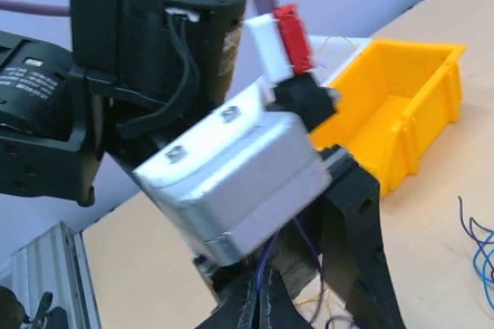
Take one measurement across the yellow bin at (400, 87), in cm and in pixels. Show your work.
Actual size ≈ 13.1 cm
Edges: (349, 64), (438, 134)
Size in the image = √((438 − 349)² + (134 − 64)²) = 113 px
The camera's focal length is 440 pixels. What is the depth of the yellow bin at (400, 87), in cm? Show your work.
Distance = focal length × actual size / size in the image = 440 × 13.1 / 113 = 51.0 cm
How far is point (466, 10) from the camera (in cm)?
64.2
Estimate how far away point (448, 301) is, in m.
0.36
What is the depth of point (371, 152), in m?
0.52
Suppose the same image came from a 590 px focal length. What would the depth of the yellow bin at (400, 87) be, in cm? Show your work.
Distance = focal length × actual size / size in the image = 590 × 13.1 / 113 = 68.4 cm
